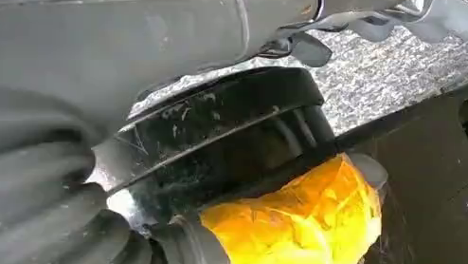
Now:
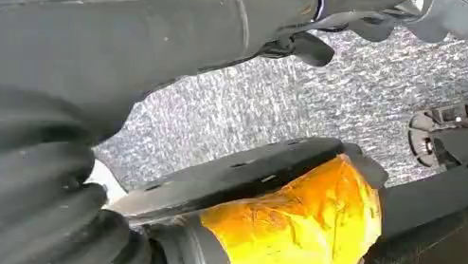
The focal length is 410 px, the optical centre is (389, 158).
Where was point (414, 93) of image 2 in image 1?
[391, 92]
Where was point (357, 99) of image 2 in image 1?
[339, 112]
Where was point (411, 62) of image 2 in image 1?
[381, 63]
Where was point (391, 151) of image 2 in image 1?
hidden
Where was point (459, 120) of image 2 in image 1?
hidden
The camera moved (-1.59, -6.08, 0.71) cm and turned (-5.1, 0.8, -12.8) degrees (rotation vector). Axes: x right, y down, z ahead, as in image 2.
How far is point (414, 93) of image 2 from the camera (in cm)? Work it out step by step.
Same point in image 1: (391, 92)
Lens distortion: small
Without the rotation = (391, 92) rotated by (5.1, -0.8, 12.8) degrees = (404, 56)
Disparity in y = 56 - 93 = -37 px
Pixels from centre = 56 - 158 = -102 px
Depth = (focal length * move down - pixels from centre * move ahead) / disparity = (410 * (-6.08) - (-102) * 0.71) / (-37) = (-2492.8 - (-72.42)) / (-37) = -2420.38 / (-37) = 65.4 cm
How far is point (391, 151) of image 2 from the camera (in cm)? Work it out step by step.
Same point in image 1: hidden, so can't triangulate
Depth ~ 71.0 cm
